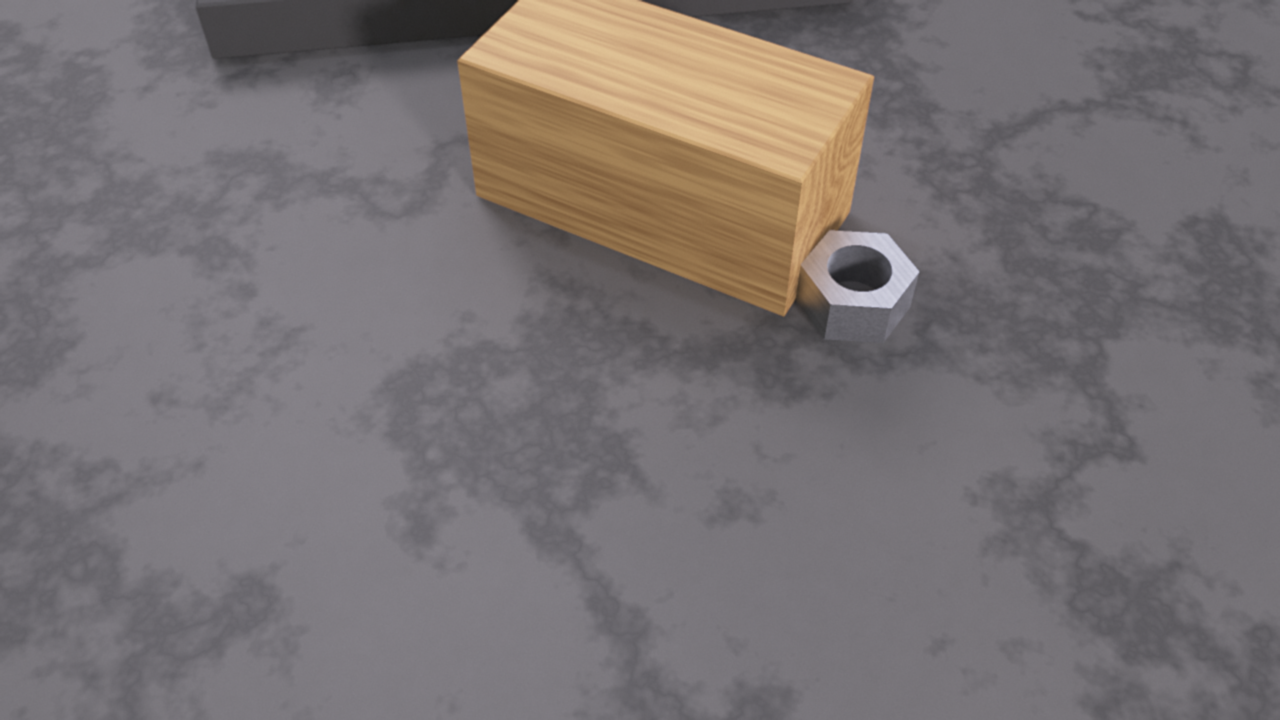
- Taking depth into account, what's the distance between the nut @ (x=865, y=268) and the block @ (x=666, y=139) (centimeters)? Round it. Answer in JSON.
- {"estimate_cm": 7}
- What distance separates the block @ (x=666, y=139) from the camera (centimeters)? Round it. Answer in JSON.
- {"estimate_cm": 29}
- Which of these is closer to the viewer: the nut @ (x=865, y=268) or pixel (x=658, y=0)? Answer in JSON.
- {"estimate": "nut @ (x=865, y=268)"}
